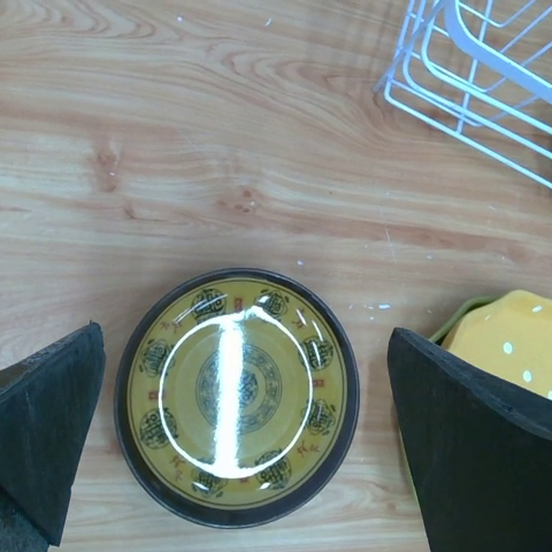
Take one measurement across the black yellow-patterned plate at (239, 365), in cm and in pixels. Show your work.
Real size ≈ 14.9 cm
Edge pixels: (116, 397), (358, 397)
Apparent size = 358 − 116 = 242 px
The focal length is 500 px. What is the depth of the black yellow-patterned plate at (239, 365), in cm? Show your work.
Distance from the camera = focal length × real size ÷ apparent size = 500 × 14.9 ÷ 242 = 30.8 cm
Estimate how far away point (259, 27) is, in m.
0.350
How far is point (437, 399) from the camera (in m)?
0.112
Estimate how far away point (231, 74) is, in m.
0.340
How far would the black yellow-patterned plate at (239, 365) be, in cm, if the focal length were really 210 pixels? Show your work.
Distance from the camera = focal length × real size ÷ apparent size = 210 × 14.9 ÷ 242 = 12.9 cm
